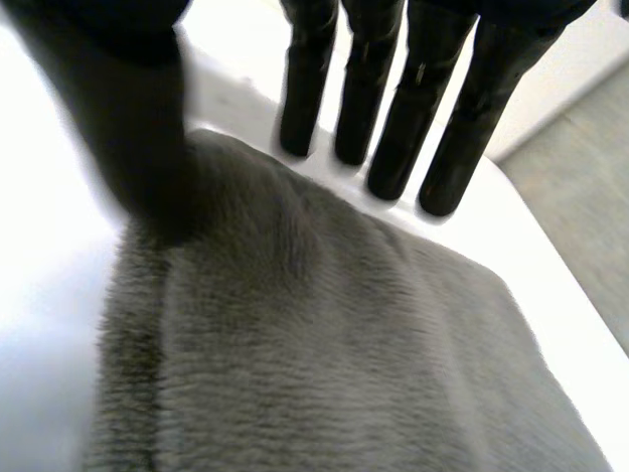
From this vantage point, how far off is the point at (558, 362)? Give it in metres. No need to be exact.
Close to 0.37 metres.
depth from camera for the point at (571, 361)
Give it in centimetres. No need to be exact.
Roughly 40 centimetres from the viewpoint.
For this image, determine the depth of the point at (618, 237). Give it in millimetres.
584 millimetres or so.
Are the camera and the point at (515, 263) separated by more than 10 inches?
Yes.
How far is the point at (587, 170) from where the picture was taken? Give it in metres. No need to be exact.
The point at (587, 170) sits about 0.65 metres away.
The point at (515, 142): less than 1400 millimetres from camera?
Yes.
